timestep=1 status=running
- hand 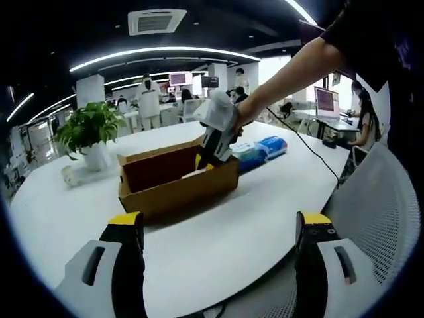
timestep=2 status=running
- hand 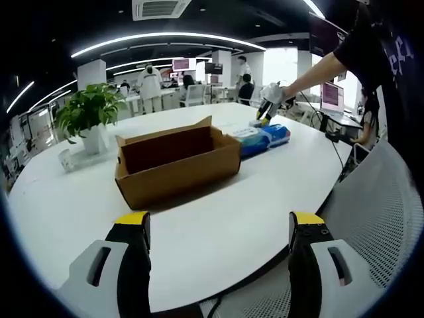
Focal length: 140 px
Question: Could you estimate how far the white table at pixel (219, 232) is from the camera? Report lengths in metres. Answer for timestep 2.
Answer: 0.22

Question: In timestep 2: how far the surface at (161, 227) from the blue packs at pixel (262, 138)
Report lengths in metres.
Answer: 0.40

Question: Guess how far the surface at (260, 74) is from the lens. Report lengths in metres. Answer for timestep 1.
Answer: 5.29

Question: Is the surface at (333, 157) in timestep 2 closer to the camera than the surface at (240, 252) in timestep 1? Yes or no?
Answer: no

